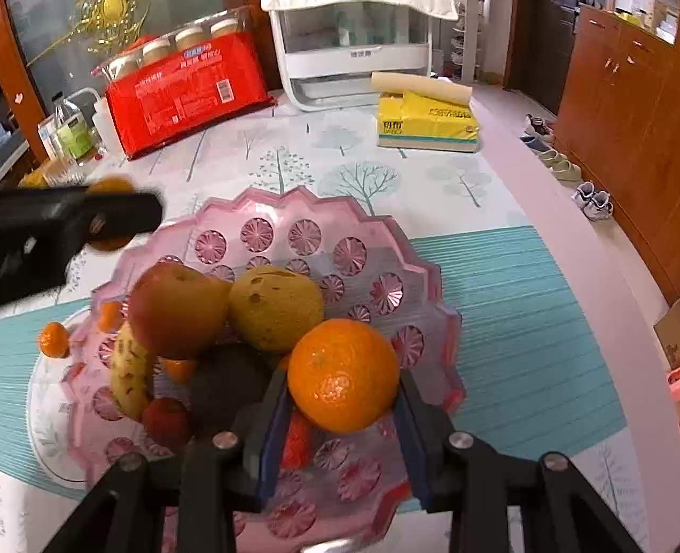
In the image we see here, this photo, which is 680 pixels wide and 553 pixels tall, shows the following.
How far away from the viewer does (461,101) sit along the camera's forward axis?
0.37m

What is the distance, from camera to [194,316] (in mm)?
174

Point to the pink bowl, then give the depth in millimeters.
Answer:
(421,267), 203 millimeters

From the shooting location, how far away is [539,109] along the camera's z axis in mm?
2190

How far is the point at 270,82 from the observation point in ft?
1.95

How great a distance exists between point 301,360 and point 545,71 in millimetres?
3199

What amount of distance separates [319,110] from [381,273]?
40.5cm

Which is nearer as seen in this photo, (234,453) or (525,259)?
(234,453)

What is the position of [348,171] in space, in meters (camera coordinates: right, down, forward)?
(0.010, -0.129, 0.387)

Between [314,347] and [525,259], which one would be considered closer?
[314,347]

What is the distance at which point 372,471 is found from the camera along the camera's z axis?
14.8 centimetres

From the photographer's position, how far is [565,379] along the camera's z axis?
0.21m

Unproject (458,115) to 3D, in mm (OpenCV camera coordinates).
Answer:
(153, -212, 370)

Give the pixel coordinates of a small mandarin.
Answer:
(53, 339)

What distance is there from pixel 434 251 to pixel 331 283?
110 millimetres

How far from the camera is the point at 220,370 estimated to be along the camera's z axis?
7.15 inches

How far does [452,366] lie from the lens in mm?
160

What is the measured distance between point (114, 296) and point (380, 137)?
0.36 meters

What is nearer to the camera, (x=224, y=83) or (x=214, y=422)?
(x=214, y=422)
